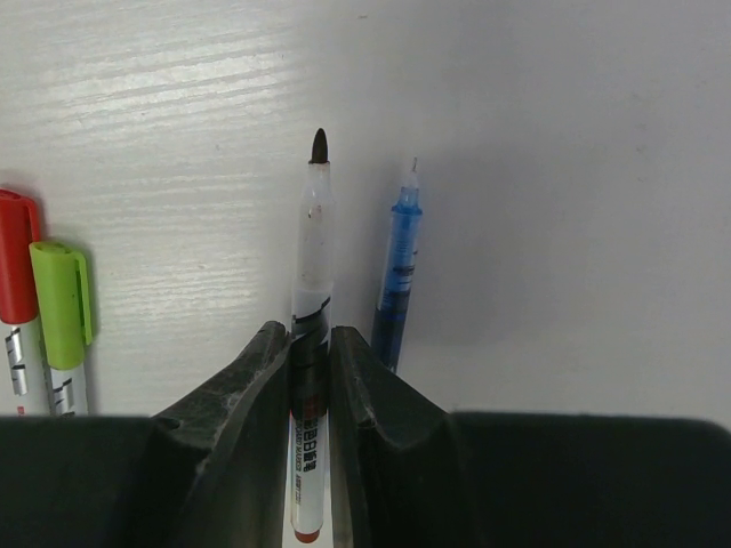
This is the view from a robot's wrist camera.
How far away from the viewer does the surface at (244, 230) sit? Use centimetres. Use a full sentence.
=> In camera coordinates, the surface at (244, 230) has a depth of 14.7 centimeters.
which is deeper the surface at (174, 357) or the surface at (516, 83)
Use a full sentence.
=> Of the surface at (174, 357) and the surface at (516, 83), the one farther from the camera is the surface at (174, 357).
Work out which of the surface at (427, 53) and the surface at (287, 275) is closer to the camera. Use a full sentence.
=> The nearer to the camera, of the surface at (427, 53) and the surface at (287, 275), is the surface at (427, 53).
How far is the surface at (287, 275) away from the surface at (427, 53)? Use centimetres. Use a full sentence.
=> The estimated distance from the surface at (427, 53) to the surface at (287, 275) is 7.5 centimeters.
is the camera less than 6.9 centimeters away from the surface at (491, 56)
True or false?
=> false
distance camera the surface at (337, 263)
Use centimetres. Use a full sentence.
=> In this image, the depth of the surface at (337, 263) is roughly 15.2 centimeters.
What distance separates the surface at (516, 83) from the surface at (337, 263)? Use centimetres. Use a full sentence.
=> The surface at (516, 83) and the surface at (337, 263) sit about 7.1 centimeters from each other.
